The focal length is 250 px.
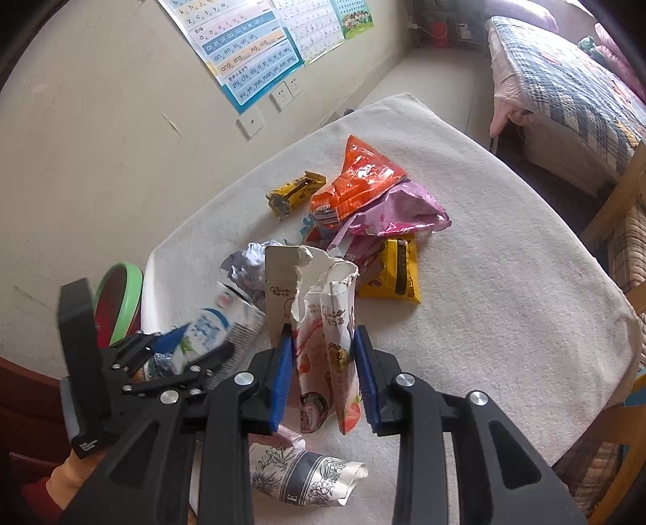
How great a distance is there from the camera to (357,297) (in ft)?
0.764

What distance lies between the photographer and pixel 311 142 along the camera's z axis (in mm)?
360

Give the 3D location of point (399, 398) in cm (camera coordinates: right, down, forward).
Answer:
(2.4, 4.1, 7.0)

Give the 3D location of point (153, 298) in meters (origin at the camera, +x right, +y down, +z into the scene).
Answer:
(-0.273, 0.042, 0.330)

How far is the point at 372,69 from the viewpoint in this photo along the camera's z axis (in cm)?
110.9

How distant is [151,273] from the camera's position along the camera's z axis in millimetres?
359

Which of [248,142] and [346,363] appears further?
[248,142]

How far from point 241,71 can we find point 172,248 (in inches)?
25.24

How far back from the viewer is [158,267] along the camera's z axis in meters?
0.367

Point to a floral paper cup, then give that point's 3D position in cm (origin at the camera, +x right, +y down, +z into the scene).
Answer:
(303,476), at (-1.4, 14.2, 12.9)

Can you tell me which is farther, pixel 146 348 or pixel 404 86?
pixel 404 86

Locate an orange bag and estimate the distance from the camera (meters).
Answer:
[359,177], 0.236 meters

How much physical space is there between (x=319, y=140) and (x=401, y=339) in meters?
0.316

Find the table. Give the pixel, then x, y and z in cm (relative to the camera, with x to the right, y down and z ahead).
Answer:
(504, 303), at (16.6, 2.8, 18.2)

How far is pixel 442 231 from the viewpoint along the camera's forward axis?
0.756 ft

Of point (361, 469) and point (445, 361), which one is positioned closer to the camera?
point (361, 469)

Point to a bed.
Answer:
(565,93)

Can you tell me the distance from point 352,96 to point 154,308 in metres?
1.304

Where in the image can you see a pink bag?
(399, 210)

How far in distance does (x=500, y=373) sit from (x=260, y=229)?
312 millimetres

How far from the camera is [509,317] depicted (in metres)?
0.175

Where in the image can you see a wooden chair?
[622, 225]

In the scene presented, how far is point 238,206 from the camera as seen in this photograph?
349mm
